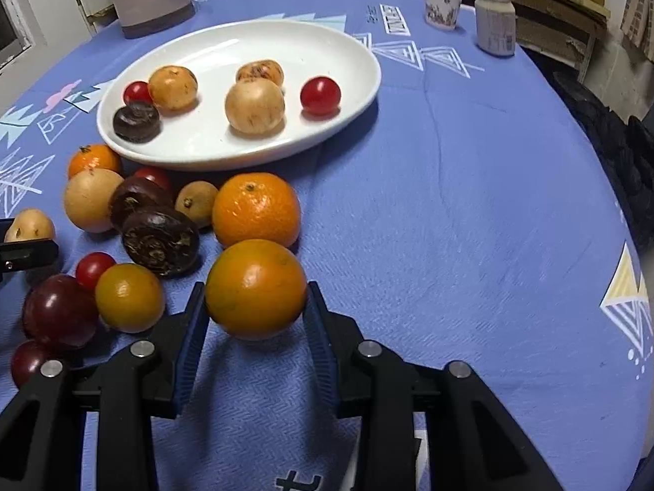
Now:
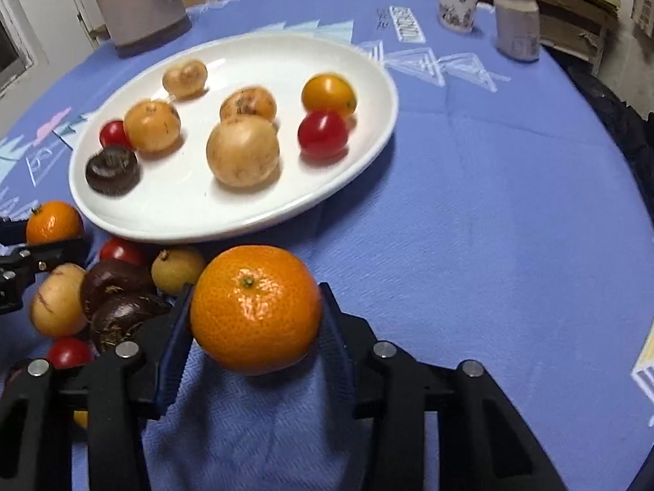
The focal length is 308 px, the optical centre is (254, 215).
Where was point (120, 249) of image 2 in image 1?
[150, 175]
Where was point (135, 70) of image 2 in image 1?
[148, 46]
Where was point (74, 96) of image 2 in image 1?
[82, 71]
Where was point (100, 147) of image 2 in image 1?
[124, 104]
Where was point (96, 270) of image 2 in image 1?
[133, 186]
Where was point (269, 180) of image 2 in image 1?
[276, 129]
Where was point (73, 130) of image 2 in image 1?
[86, 97]
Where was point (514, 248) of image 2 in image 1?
[478, 189]
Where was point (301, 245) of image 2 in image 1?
[302, 178]
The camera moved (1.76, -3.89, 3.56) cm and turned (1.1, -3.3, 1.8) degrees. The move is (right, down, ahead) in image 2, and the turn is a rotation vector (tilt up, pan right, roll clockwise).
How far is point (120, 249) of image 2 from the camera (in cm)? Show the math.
Match in image 1: (150, 175)
Lens distortion: too large to triangulate
Depth ≈ 15.7 cm
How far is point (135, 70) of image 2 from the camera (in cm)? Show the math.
Match in image 1: (148, 46)
Lens distortion: too large to triangulate
Depth ≈ 41.1 cm
